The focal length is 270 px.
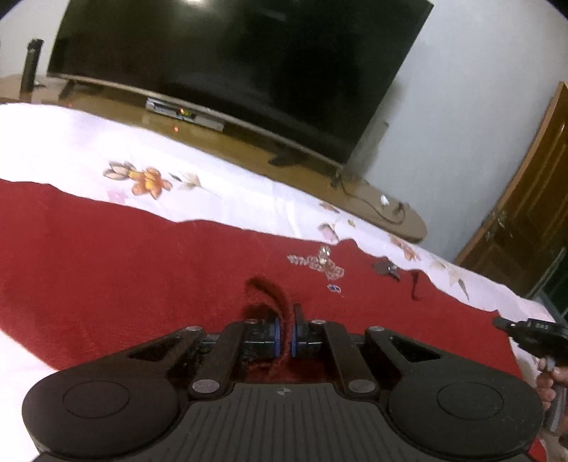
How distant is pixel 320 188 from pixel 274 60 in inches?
16.25

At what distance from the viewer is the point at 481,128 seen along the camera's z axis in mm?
941

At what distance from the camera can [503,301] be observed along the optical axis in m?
0.505

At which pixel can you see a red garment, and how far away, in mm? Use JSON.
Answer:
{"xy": [124, 256], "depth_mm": 150}

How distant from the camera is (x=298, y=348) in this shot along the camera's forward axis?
0.105 metres

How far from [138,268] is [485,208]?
5.338ft

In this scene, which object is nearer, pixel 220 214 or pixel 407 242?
pixel 220 214

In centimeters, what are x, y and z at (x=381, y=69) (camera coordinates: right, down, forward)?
(29.0, -54.0, 63.7)

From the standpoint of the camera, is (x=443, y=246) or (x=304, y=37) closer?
(x=304, y=37)

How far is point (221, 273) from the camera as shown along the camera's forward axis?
0.183 meters

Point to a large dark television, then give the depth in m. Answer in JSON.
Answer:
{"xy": [231, 53], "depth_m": 0.614}

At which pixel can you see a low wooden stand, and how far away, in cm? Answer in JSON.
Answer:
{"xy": [391, 213], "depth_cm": 90.7}

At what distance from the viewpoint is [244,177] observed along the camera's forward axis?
0.343 m

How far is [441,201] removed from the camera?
3.877 ft

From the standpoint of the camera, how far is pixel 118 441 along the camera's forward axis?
0.035 metres

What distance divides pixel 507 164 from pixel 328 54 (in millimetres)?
1172

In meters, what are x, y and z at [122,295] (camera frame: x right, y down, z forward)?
(-0.093, 0.028, 0.129)

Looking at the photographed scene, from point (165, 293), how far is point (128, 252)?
0.134 feet

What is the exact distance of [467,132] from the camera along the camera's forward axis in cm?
96.5

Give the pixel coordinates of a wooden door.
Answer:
[525, 220]

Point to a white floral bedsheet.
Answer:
[53, 142]

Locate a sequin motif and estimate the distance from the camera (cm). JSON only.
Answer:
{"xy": [316, 263], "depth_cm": 25.5}
